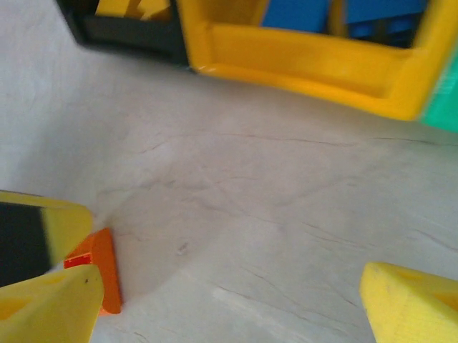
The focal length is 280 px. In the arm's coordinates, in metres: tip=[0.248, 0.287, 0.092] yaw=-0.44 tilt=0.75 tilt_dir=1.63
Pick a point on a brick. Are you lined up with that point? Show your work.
Brick: at (108, 275)
Going straight down, the gripper lands at: (285, 254)
Offset right in the picture ~ -0.131 m
Offset up in the picture ~ -0.020 m
Picture right, in the arm's axes = (cos(yaw), sin(yaw)) = (cos(-0.44), sin(-0.44)) = (0.905, -0.426)
Picture up, in the arm's axes = (-sin(yaw), cos(yaw)) = (0.426, 0.905)
Move = offset right * picture right + offset up * picture up = -0.131 * (0.905, -0.426) + (-0.020) * (0.426, 0.905) = (-0.127, 0.038) m
Goal = tip + move = (0.248, 0.287) + (-0.127, 0.038) = (0.121, 0.325) m
Length of the move = sqrt((-0.127)**2 + 0.038**2) = 0.133 m
Lined up (within 0.02 m)? 0.133 >= 0.02, so no
